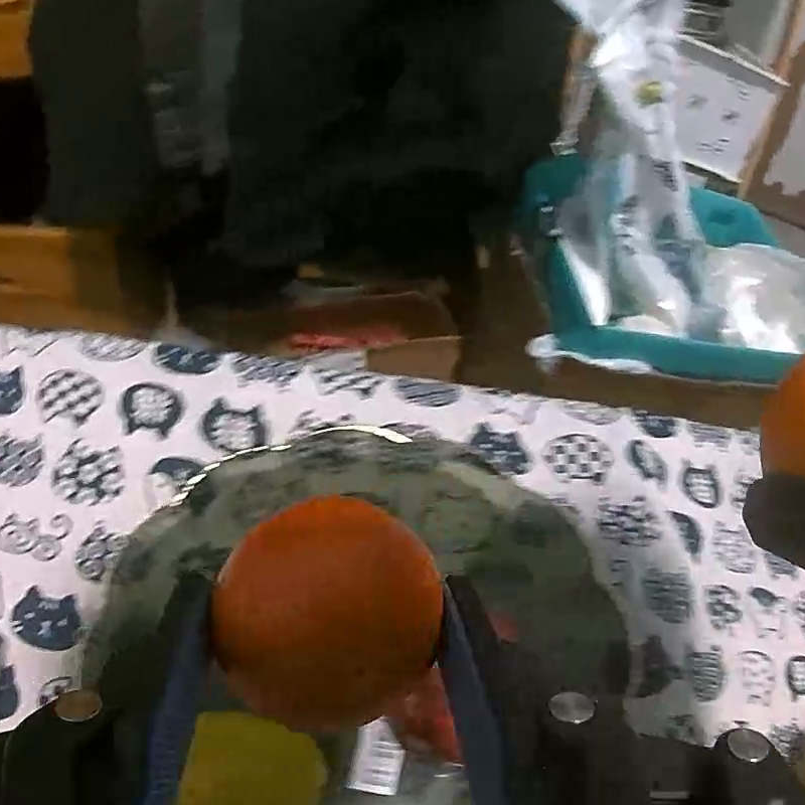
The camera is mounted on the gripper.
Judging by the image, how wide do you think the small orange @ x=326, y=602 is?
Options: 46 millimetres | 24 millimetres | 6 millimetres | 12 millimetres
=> 46 millimetres
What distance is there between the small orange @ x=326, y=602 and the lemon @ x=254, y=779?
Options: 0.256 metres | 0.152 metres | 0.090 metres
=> 0.152 metres
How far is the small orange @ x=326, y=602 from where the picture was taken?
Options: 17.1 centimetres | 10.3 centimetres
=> 10.3 centimetres
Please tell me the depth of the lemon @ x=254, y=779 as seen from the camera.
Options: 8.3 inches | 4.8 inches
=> 8.3 inches
